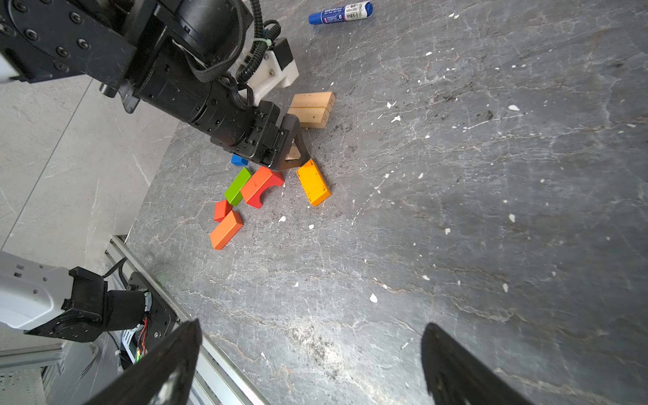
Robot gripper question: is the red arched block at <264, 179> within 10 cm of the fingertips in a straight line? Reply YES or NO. NO
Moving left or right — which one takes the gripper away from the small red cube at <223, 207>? right
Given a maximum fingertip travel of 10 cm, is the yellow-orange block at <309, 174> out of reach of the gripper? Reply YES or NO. YES
